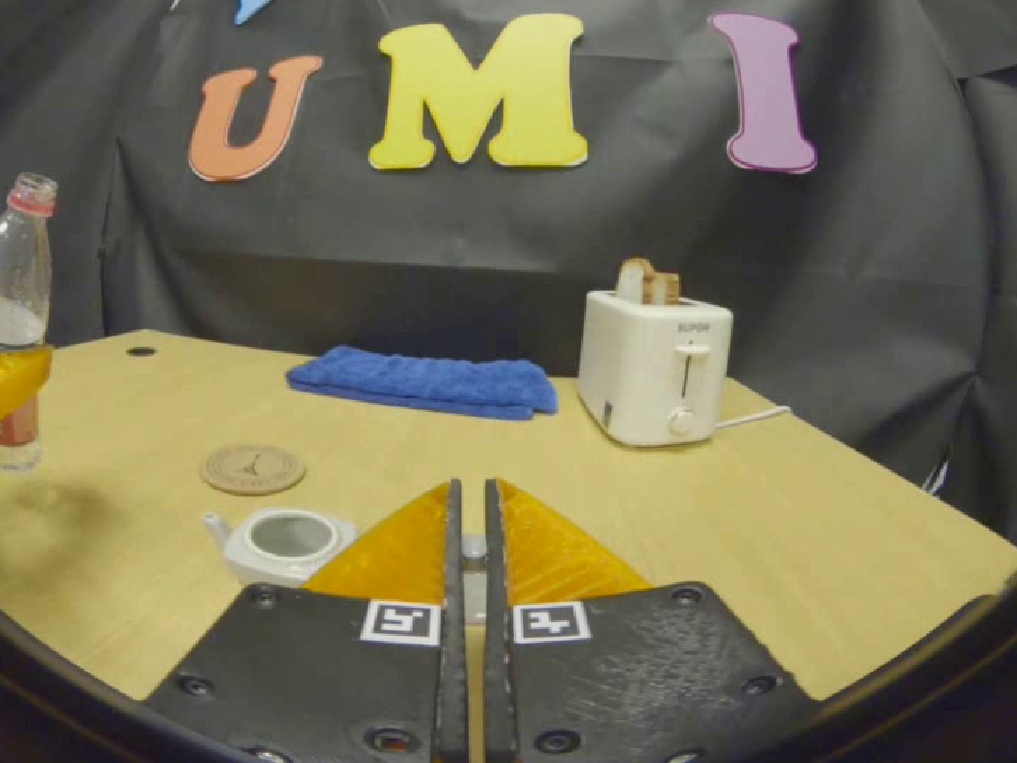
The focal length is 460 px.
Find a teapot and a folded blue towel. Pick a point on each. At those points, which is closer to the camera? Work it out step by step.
Teapot: at (280, 539), depth ≈ 19.8 cm
Folded blue towel: at (418, 382), depth ≈ 64.4 cm
Depths: 19.8 < 64.4
Closer: teapot
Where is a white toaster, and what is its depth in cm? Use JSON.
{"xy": [653, 368], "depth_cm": 43.9}
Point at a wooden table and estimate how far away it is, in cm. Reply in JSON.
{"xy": [811, 553], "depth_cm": 22.0}
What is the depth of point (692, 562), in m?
0.247
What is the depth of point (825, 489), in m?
0.309
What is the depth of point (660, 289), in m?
0.519
